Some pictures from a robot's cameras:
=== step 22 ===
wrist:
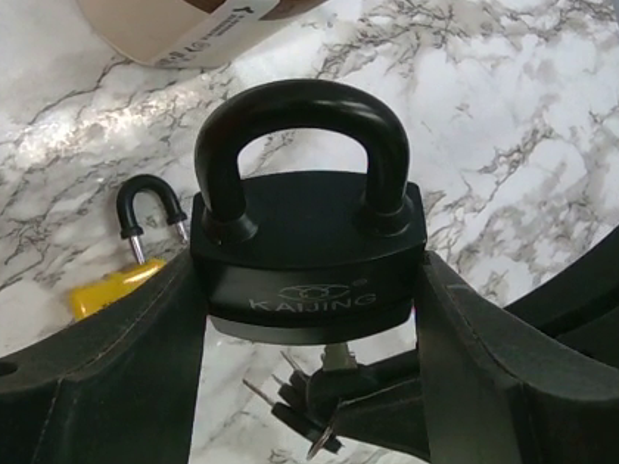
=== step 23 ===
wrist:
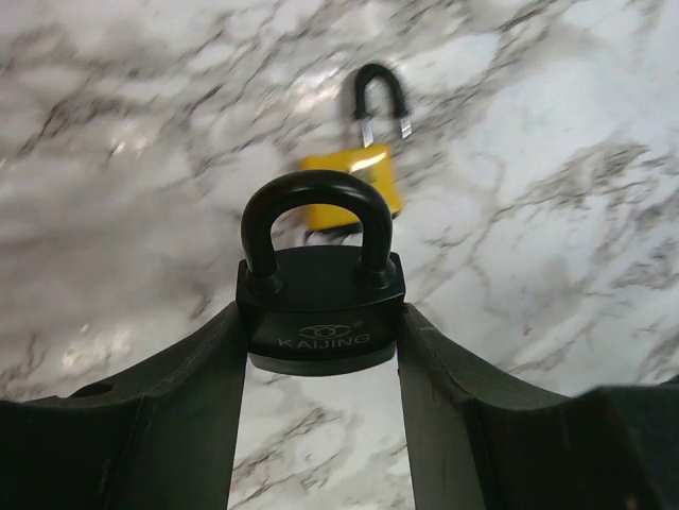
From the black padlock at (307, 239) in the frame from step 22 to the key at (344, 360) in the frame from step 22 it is 7.1 cm.
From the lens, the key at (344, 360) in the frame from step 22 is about 18.3 cm away.
